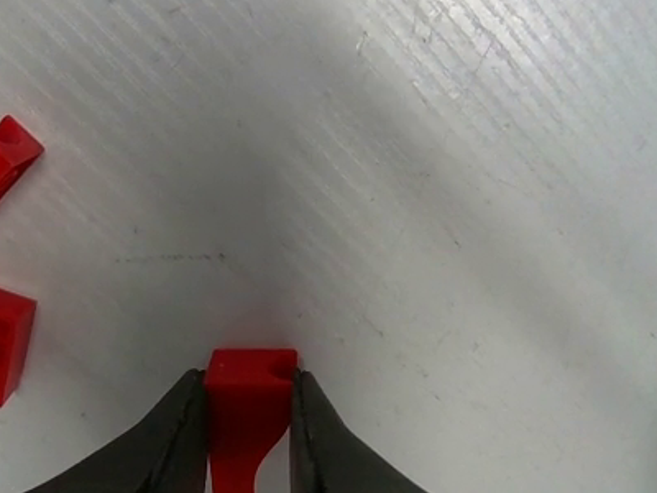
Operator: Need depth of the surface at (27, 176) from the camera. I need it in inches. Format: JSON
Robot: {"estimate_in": 5.2}
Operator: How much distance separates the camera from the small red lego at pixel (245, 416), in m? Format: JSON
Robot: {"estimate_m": 0.135}
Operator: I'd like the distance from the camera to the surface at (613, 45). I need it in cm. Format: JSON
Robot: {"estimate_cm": 12.8}
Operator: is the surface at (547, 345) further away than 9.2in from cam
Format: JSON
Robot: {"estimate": false}
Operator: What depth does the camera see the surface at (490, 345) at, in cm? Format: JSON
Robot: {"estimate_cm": 14.7}
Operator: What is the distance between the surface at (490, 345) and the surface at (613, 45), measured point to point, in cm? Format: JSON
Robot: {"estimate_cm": 6.5}
